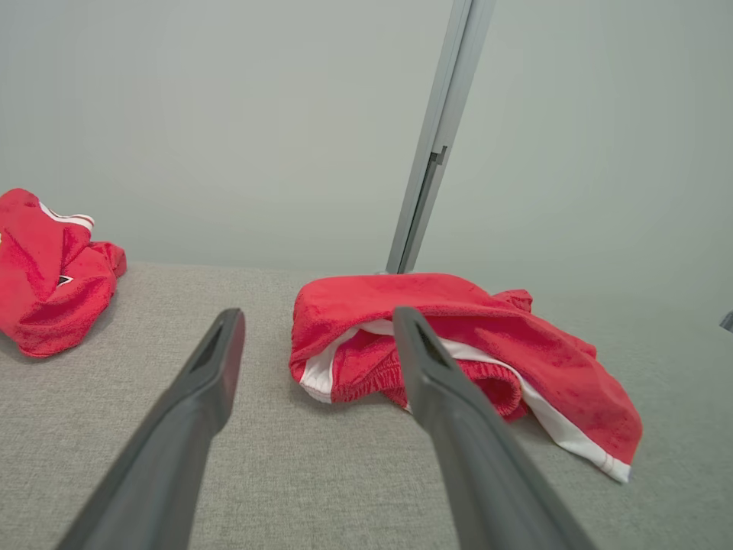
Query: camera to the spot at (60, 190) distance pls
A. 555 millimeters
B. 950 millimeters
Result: A.
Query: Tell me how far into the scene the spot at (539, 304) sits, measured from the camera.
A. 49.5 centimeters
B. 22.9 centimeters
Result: A.
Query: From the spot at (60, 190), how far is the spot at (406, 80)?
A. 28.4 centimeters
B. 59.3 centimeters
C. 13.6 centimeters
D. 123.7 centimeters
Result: B.
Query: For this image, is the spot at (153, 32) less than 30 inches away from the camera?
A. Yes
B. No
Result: A.
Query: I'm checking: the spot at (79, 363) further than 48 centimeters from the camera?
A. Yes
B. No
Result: B.
